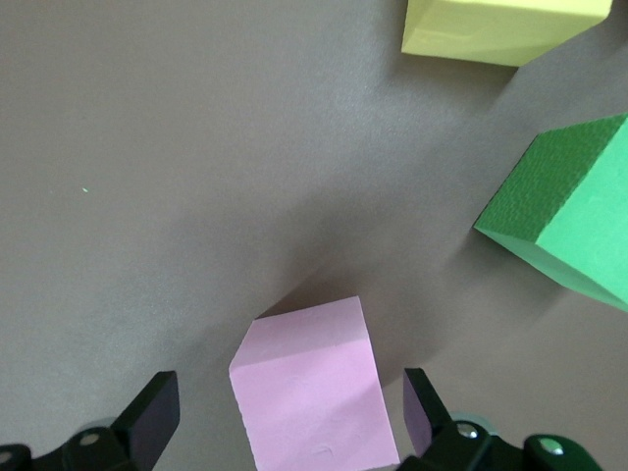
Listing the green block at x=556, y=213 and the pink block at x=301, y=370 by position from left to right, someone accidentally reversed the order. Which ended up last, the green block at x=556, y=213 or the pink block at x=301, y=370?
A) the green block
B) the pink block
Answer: B
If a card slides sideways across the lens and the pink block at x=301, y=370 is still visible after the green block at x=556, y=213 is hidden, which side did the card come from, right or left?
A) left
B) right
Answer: B
